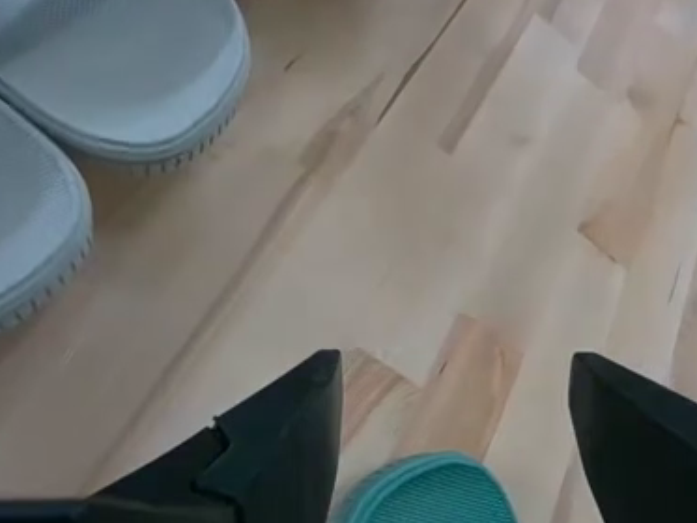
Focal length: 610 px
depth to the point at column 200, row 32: 9 inches
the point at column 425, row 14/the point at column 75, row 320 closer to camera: the point at column 75, row 320
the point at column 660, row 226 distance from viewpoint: 15 inches
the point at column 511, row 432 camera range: 12 inches
